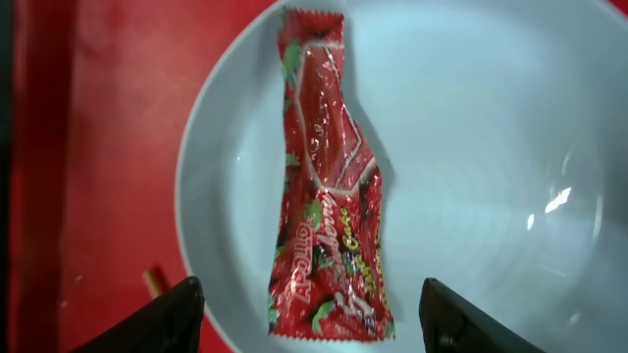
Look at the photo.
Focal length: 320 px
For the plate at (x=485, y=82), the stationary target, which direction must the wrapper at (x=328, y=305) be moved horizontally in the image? right
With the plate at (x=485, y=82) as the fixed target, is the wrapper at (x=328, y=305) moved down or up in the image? up
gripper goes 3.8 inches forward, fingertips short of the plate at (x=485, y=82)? Nope
